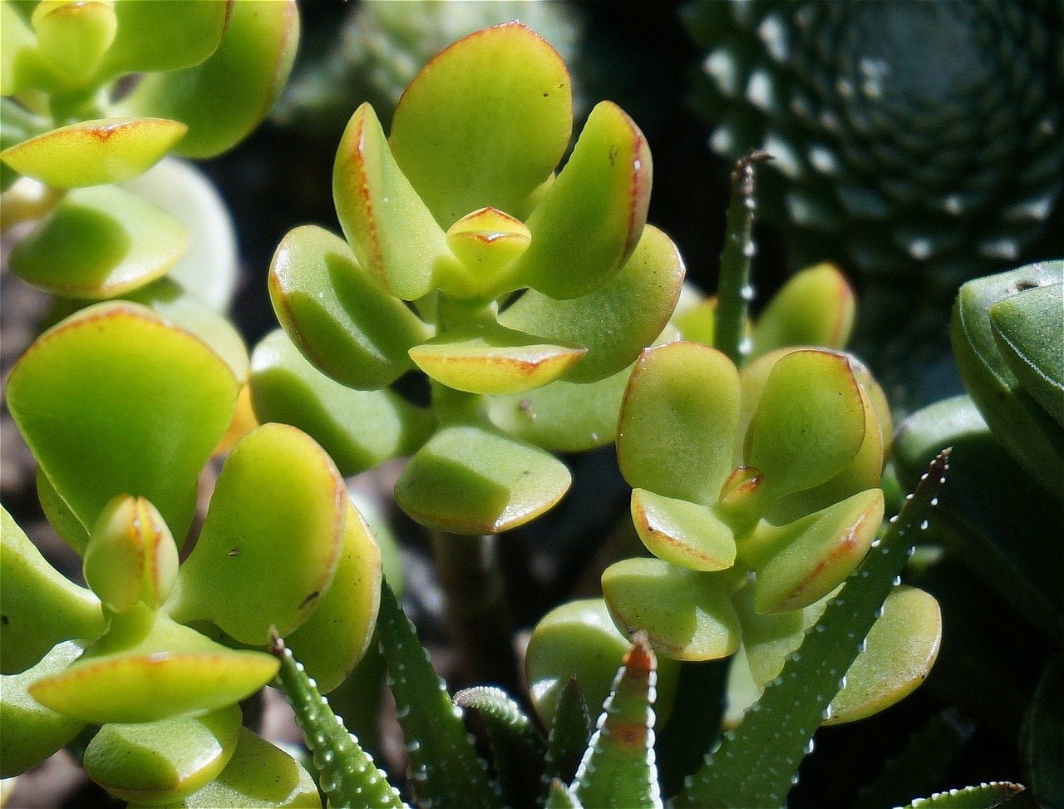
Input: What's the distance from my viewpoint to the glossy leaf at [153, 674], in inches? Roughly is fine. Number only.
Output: 9
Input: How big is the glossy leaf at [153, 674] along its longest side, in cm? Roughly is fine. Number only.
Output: 4
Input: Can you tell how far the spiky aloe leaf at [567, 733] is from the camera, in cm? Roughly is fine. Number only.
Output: 28
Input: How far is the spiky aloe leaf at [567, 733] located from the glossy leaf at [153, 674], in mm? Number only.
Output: 80
